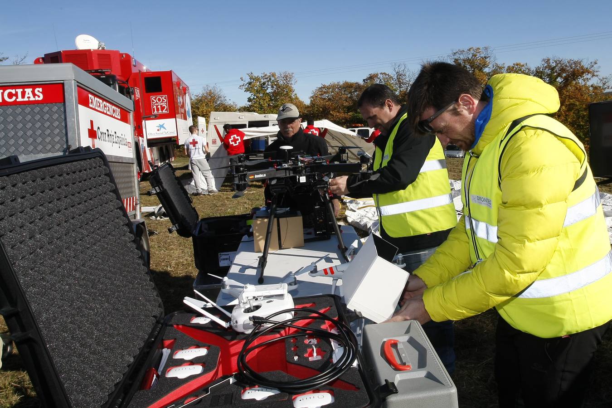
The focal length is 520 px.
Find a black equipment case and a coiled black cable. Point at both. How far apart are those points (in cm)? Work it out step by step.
Black equipment case: pixel (199, 230), depth ≈ 315.5 cm
Coiled black cable: pixel (306, 382), depth ≈ 139.6 cm
Offset across the image ≈ 71.4 cm
Depth offset = 315.5 − 139.6 = 175.9 cm
Straight-line distance = √(offset across the image² + depth offset²) = √(71.4² + 175.9²) = 189.8 cm
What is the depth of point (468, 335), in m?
3.06
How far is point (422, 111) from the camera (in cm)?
177.7
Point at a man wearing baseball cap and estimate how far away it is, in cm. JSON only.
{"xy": [298, 145], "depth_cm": 390.7}
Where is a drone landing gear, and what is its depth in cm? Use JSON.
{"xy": [269, 234], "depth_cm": 246.5}
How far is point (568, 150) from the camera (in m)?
1.61
